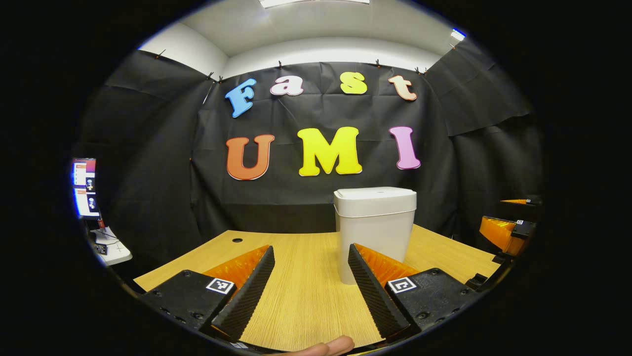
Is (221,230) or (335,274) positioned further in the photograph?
(221,230)

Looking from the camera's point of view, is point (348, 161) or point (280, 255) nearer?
point (280, 255)

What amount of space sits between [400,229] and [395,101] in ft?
3.107

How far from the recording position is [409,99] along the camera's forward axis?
0.789 m

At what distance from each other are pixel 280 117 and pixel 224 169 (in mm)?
457

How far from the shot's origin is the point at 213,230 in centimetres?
75.8

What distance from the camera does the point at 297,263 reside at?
44.6cm

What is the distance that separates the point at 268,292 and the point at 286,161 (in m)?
0.676

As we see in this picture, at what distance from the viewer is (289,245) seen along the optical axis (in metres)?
0.583

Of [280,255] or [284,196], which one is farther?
[284,196]

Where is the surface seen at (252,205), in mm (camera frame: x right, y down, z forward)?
(-327, 138, 769)

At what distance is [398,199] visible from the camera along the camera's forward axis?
0.913 feet

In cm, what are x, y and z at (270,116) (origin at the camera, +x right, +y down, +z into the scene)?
(-25.7, -43.7, 82.4)

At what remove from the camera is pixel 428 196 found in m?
0.760

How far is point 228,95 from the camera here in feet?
2.634

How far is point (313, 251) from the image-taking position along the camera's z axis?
53.0 centimetres

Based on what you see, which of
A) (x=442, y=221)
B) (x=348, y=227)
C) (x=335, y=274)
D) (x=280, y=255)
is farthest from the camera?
(x=442, y=221)

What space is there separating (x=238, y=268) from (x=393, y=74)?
139.0 cm

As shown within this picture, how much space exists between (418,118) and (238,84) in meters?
1.239

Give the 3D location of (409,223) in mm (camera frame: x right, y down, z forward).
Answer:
(203, 100, 285)

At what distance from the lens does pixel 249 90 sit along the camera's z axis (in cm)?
81.5

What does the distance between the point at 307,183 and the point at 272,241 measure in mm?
362

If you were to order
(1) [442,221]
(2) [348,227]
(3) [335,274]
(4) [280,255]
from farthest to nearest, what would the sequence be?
(1) [442,221] → (4) [280,255] → (3) [335,274] → (2) [348,227]
